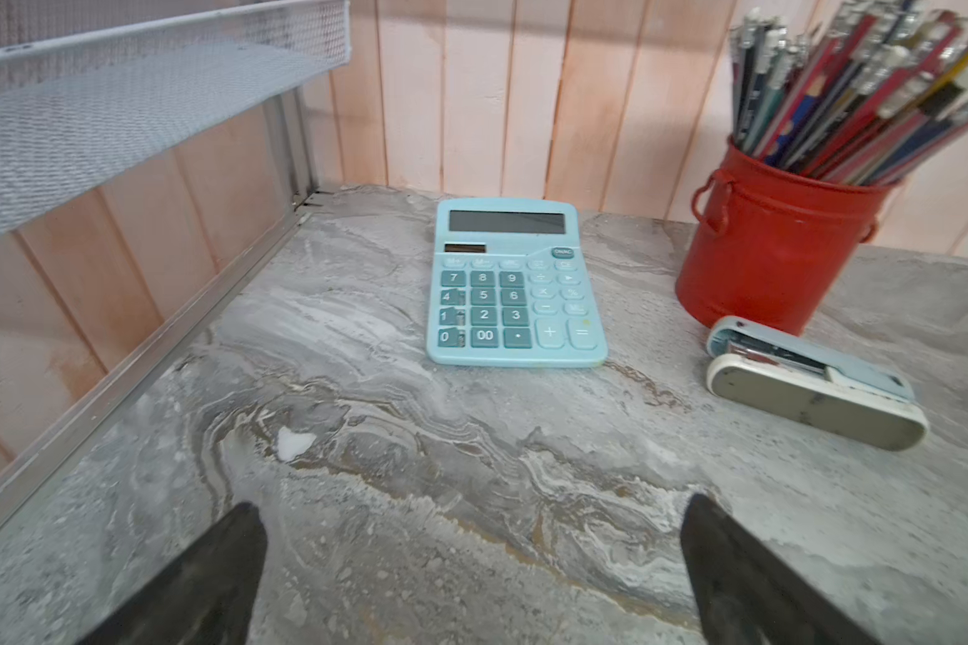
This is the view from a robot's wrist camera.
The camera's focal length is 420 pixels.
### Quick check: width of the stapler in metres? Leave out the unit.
0.046

